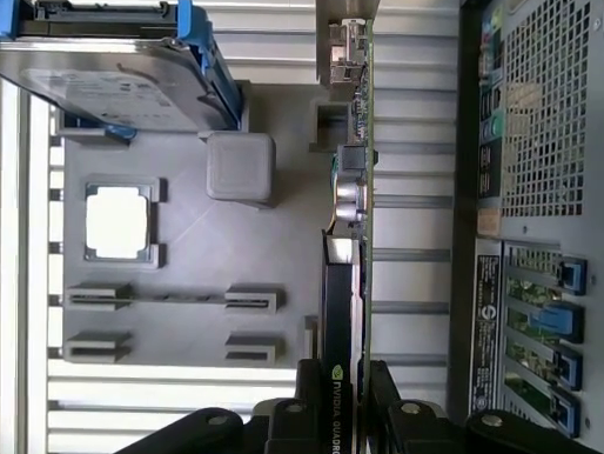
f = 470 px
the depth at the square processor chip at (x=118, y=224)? roughly 32.3 cm
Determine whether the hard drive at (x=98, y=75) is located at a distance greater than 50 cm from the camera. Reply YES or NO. NO
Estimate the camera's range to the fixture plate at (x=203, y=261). roughly 33.8 cm
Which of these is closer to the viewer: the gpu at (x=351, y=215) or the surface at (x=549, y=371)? the gpu at (x=351, y=215)
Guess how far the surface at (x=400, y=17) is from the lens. roughly 34.0 cm
